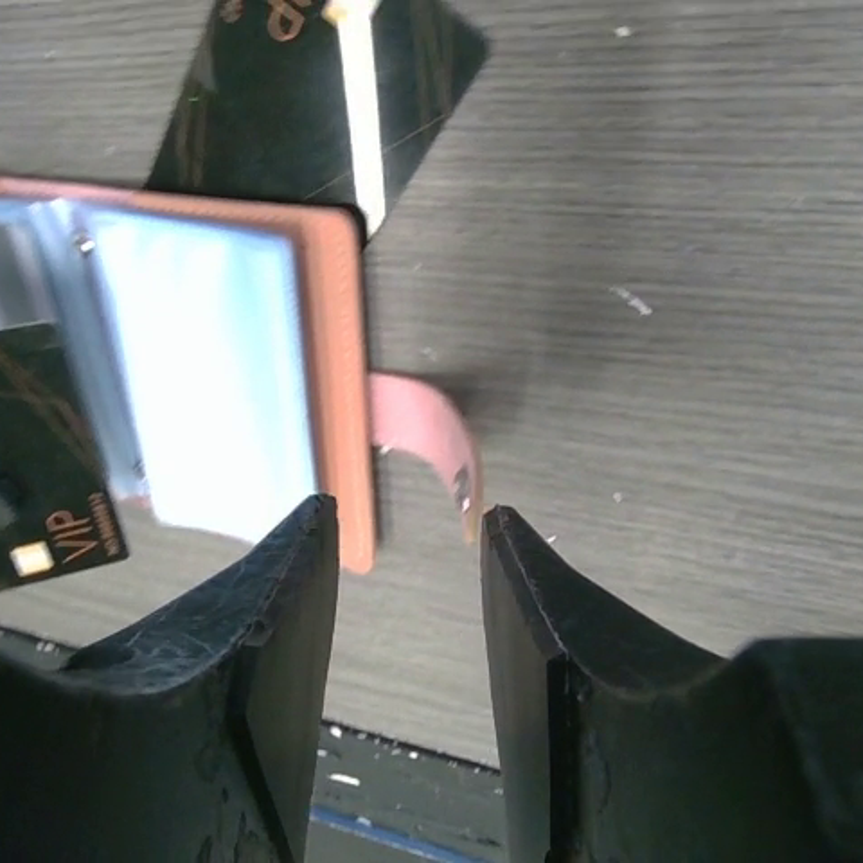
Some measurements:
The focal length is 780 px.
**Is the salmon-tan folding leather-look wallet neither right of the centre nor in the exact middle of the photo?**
yes

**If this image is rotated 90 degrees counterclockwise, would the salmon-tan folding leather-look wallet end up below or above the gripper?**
below

